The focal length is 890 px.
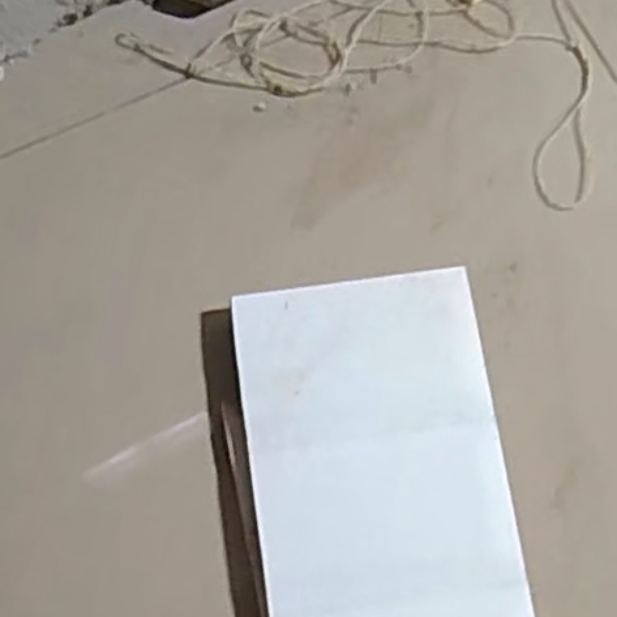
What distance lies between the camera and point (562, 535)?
35.4 centimetres

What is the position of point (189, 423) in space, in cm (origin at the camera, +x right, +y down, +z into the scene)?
(-4.9, 4.7, 36.5)

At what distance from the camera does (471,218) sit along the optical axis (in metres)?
0.39

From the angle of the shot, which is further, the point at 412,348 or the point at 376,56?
the point at 376,56

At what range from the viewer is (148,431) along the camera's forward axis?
0.37 metres

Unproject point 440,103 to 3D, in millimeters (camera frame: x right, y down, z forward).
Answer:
(59, -92, 402)

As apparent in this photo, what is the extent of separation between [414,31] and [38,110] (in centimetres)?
17.6

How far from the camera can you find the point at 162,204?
0.39 m

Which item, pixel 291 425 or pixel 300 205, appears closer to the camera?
pixel 291 425

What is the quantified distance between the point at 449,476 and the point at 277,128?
0.17m

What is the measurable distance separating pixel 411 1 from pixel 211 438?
222 mm

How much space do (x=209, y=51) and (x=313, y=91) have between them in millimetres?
52

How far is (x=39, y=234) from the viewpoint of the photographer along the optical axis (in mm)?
386

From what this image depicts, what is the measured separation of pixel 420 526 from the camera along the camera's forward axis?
343 millimetres

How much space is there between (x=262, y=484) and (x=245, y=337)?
59 millimetres

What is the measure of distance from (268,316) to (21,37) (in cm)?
17.6

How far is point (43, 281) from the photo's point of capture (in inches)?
15.00

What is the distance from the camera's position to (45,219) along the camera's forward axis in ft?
1.27

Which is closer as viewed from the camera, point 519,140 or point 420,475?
point 420,475

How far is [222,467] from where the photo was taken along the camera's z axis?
0.36 m

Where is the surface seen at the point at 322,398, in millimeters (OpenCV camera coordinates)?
(6, 36, 352)
